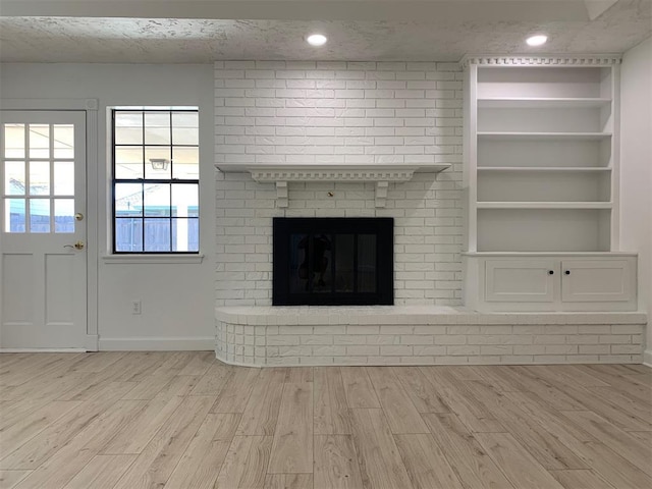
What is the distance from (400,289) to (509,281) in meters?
0.90

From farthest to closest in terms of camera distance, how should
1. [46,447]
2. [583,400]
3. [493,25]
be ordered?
[493,25]
[583,400]
[46,447]

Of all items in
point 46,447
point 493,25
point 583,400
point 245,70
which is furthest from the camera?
point 245,70

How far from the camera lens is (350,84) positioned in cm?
374

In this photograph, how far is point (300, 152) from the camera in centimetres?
374

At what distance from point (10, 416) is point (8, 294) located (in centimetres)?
179

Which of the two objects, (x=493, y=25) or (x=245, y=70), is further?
(x=245, y=70)

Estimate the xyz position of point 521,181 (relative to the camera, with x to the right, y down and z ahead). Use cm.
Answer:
(175, -56, 381)

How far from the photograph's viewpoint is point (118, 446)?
204 cm

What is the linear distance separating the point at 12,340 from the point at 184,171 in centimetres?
215

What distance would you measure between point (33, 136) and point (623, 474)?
15.6 feet

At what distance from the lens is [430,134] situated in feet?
12.4

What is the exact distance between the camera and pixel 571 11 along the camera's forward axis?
298cm

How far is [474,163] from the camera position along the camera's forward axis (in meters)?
3.60

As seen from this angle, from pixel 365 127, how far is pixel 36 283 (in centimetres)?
323

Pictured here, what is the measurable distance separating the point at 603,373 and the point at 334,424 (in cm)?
221

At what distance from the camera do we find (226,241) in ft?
12.3

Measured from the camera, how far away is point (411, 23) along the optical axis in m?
3.04

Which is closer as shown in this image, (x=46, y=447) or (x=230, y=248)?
(x=46, y=447)

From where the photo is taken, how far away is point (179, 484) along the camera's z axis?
1720 millimetres

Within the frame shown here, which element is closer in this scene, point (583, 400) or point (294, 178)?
point (583, 400)

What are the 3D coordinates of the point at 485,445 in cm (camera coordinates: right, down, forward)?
(76, 96, 203)

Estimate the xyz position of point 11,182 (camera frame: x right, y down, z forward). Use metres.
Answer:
(-2.83, -0.55, 3.81)
